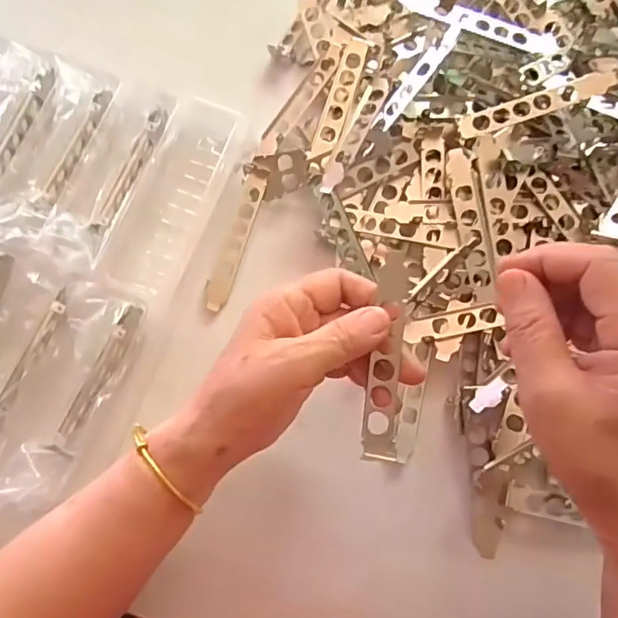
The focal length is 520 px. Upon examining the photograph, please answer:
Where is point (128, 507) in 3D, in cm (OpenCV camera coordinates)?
(-10.3, 11.3, 28.5)

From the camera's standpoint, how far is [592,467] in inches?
9.23

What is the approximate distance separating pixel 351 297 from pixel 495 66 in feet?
0.901

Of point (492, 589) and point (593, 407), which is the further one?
point (492, 589)

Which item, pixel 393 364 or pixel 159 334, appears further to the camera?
pixel 159 334

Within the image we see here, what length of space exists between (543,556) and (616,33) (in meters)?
0.423

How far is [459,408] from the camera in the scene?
391 mm

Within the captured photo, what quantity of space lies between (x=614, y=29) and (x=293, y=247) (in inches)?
12.71

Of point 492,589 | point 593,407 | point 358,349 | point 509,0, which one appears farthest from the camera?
point 509,0

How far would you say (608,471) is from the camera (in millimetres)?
232

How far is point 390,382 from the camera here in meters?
0.305

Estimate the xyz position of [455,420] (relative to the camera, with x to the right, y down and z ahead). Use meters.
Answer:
(0.109, 0.085, 0.391)

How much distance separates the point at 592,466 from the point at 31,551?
0.304 m

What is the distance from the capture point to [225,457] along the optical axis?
0.289 meters

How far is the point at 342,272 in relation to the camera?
0.315m

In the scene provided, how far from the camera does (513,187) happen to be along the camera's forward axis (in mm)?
404

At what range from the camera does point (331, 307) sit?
1.030ft

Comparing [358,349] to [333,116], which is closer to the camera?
[358,349]

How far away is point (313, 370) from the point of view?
0.281 m

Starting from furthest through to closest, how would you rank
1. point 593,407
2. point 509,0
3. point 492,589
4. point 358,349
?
1. point 509,0
2. point 492,589
3. point 358,349
4. point 593,407

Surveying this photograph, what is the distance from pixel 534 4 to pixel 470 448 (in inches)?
14.78

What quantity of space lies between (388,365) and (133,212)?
9.63 inches

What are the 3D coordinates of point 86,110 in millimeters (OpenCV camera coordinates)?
(-185, -164, 429)
